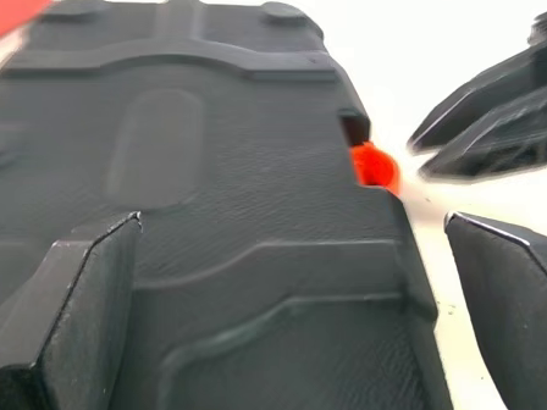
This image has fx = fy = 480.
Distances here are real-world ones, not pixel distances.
The distance separating the spot at pixel 409,375 and the spot at pixel 420,317 is roughly 0.015 m.
The extra depth of the spot at pixel 342,183 over the spot at pixel 321,243 is 0.021 m.
The depth of the spot at pixel 420,317 exceeds that of the spot at pixel 111,406 by 0.023 m.
From the lens, the spot at pixel 12,195 is about 0.125 m away.
